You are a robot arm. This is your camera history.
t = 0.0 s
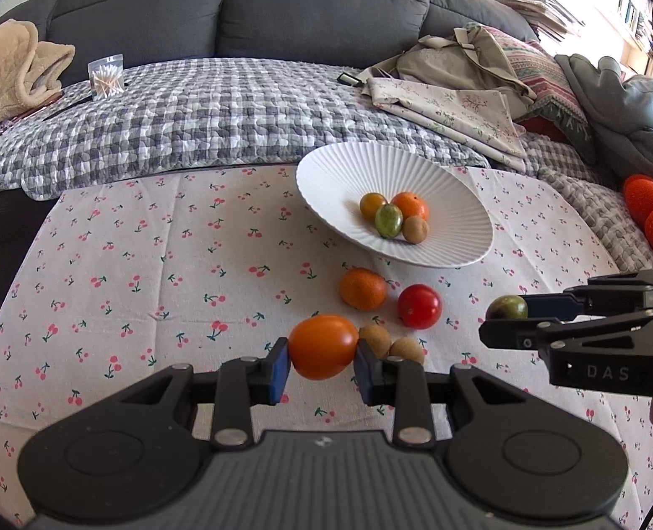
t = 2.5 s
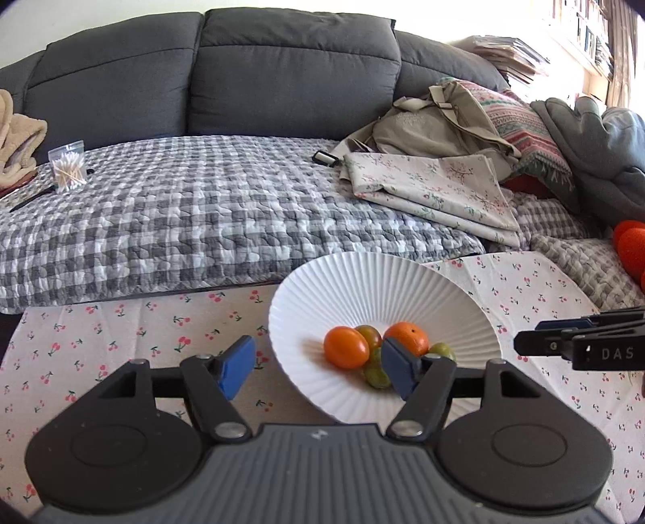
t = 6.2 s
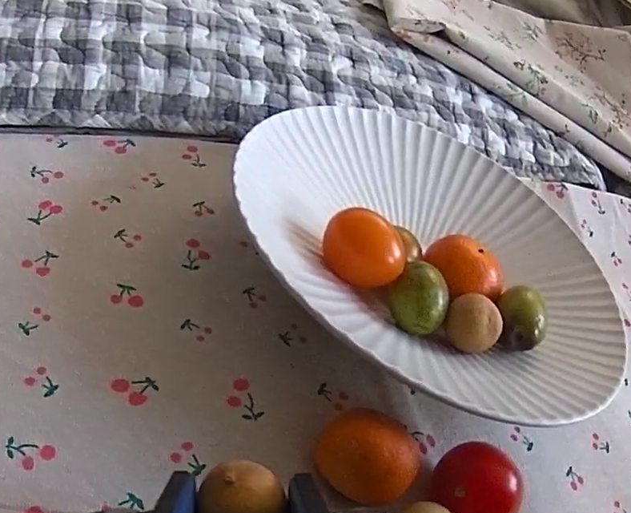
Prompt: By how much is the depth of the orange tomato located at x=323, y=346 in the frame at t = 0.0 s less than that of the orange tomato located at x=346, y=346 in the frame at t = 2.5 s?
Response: 3.4 inches

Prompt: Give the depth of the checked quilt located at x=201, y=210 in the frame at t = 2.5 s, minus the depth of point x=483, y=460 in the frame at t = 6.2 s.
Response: 5.2 inches

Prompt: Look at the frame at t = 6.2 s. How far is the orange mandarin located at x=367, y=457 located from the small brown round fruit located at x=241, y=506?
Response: 2.9 inches

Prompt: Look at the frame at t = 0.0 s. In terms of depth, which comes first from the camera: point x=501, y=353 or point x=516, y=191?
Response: Point x=501, y=353

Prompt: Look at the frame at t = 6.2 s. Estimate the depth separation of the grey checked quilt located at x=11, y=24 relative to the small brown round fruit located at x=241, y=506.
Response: 7.1 inches

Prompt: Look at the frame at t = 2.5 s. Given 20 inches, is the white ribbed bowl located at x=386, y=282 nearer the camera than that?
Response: Yes

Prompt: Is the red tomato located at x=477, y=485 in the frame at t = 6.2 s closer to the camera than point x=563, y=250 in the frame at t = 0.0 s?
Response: Yes

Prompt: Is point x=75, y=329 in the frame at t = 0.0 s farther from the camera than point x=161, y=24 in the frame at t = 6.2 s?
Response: No

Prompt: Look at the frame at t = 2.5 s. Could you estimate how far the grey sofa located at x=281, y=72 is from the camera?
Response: 26.0 inches

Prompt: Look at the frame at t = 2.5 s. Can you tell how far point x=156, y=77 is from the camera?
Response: 23.2 inches

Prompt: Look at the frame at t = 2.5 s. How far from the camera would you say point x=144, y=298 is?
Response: 11.6 inches

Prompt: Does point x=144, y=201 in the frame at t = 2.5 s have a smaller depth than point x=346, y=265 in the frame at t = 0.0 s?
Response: No

